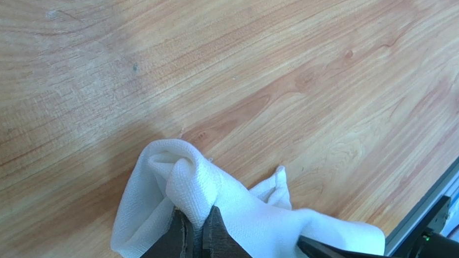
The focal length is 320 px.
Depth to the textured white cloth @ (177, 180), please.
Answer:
About 126 mm.
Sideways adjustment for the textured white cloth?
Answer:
Left 8 mm.
